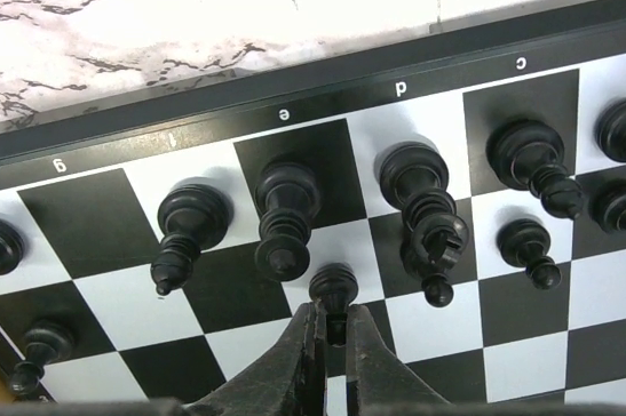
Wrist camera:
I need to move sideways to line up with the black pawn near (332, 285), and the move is 0.2 centimetres to the left.
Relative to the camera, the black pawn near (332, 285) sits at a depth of 15.7 centimetres.
